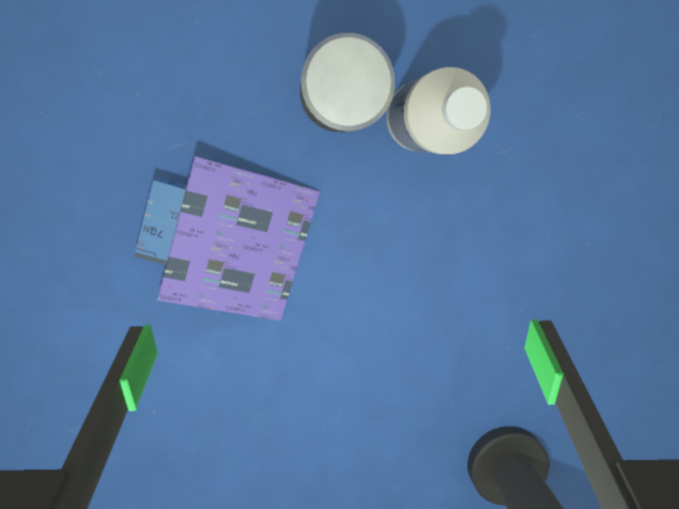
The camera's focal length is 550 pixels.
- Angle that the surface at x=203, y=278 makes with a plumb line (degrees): 73°
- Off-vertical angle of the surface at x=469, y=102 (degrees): 90°
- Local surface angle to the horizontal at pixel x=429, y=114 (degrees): 55°
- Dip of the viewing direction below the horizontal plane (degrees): 77°
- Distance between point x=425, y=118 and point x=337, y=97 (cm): 7 cm
